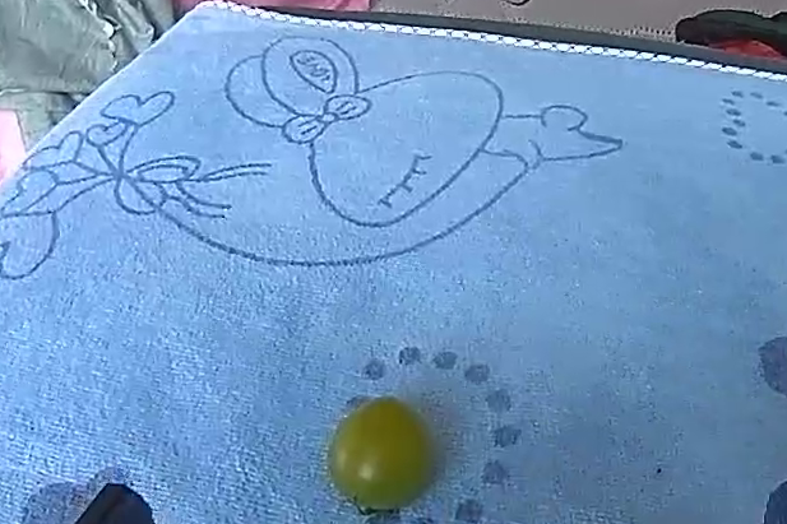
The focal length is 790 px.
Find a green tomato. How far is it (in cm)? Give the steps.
Location: (378, 458)
Edge pixels: (342, 495), (420, 418)
Size in pixels = √((420 − 342)² + (495 − 418)²) = 110 px
Real size ≈ 2.9 cm
Depth = focal length × real size ÷ size in pixels = 790 × 2.9 ÷ 110 = 20.8 cm
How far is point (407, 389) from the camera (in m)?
0.240
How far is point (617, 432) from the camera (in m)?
0.229
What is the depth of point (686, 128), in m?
0.369
